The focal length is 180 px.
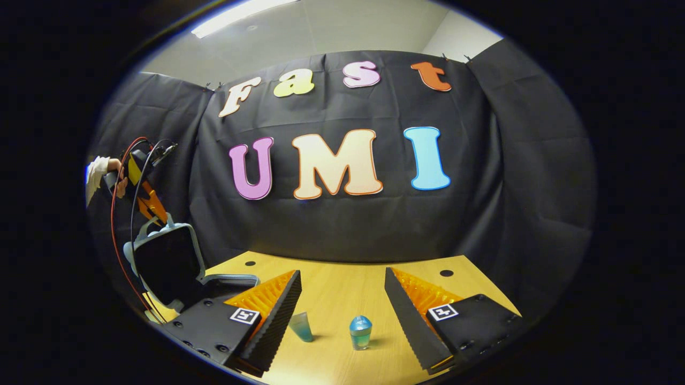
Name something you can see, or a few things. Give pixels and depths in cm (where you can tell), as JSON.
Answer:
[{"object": "raised lid", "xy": [166, 264]}, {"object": "wooden table", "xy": [342, 283], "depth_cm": 54.5}, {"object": "white sleeve", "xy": [99, 174]}, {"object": "teal tube", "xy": [301, 326]}, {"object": "small blue-capped bottle", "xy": [360, 332]}]

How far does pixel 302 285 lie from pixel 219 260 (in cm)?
69.9

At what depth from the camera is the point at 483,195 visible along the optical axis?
57.4 centimetres

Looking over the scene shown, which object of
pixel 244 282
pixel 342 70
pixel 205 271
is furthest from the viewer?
pixel 342 70

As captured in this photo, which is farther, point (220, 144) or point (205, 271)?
point (220, 144)

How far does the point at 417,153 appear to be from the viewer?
625 mm

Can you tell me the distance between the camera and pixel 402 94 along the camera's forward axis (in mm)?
657

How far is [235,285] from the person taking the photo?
431 mm

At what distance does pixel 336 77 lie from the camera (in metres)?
0.723

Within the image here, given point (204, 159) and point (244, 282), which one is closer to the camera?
point (244, 282)

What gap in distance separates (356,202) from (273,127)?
56.0 cm

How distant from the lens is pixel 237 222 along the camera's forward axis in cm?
75.0

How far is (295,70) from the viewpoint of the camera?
0.763 metres

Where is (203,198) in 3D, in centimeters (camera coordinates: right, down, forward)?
(-83.0, 0.2, 77.8)

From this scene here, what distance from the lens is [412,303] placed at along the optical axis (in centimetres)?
8.2

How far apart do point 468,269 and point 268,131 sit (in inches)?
43.79

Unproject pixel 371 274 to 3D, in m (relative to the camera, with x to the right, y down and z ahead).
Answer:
(0.113, 0.337, 0.600)

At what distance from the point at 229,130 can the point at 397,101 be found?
905 millimetres
